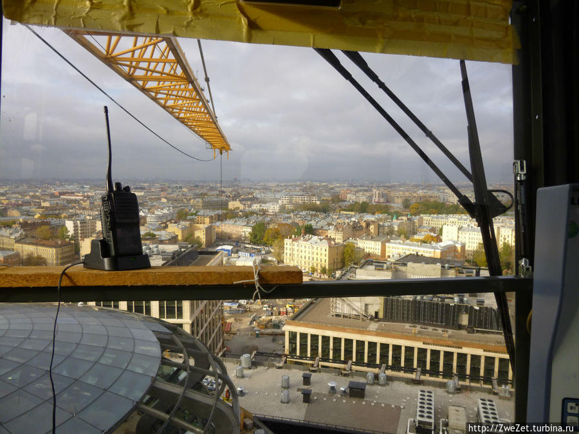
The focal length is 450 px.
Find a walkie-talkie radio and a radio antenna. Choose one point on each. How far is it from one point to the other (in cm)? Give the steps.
Walkie-talkie radio: at (118, 227), depth ≈ 71.2 cm
Radio antenna: at (110, 152), depth ≈ 76.9 cm
Difference across the image ≈ 13.1 cm
Depth difference = 76.9 - 71.2 = 5.7 cm
Distance = √(difference across the image² + depth difference²) = √(13.1² + 5.7²) = 14.3 cm
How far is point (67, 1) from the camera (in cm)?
64.3
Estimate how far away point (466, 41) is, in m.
0.730
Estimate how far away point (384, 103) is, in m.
0.846
